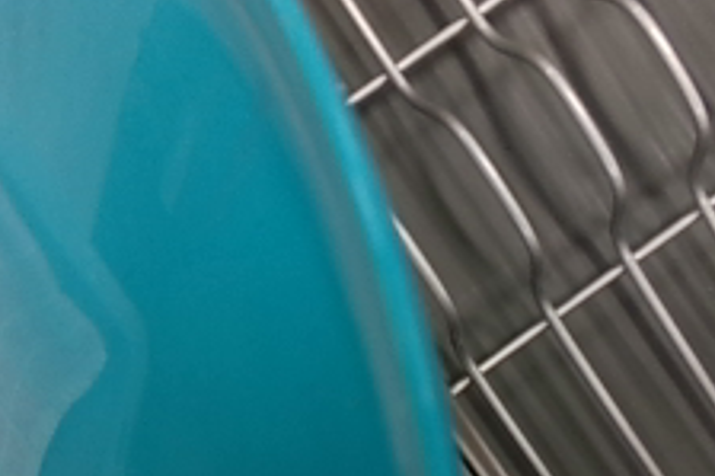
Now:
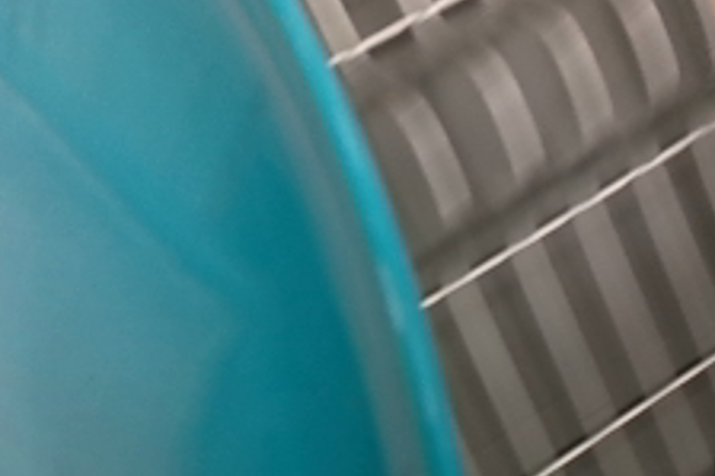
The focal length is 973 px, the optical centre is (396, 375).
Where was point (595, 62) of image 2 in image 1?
out of view
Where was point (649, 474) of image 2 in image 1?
out of view
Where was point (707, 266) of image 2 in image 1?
out of view
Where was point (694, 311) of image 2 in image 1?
out of view
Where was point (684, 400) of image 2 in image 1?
out of view
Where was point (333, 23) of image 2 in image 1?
out of view
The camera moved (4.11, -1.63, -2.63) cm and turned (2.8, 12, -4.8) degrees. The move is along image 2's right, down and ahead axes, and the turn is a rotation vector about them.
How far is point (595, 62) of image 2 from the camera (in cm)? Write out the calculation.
In image 1: out of view, so can't triangulate
Depth by eye ≈ 36.4 cm
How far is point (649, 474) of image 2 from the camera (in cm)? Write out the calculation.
In image 1: out of view, so can't triangulate
Depth by eye ≈ 41.4 cm
